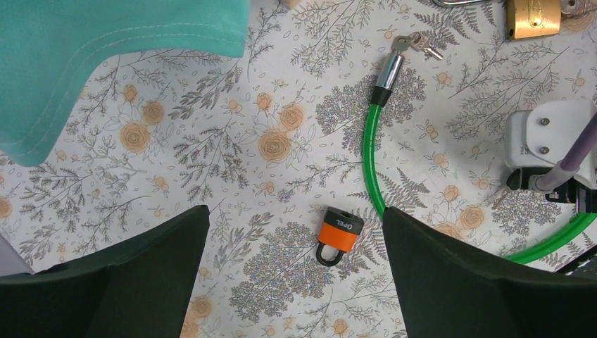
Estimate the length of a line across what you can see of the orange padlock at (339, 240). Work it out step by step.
Actual size ≈ 4.2 cm
Endpoints: (319, 232), (352, 245)
Size in pixels = sqrt((352 - 319)^2 + (245 - 232)^2) = 35 px
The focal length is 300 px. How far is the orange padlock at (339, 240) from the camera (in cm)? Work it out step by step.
Distance = focal length * actual size / size in pixels = 300 * 4.2 / 35 = 36.0 cm
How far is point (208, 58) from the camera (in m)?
0.369
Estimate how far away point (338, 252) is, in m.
0.374
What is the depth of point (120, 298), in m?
0.076
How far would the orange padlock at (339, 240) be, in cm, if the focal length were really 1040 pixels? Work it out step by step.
Distance = focal length * actual size / size in pixels = 1040 * 4.2 / 35 = 124.8 cm
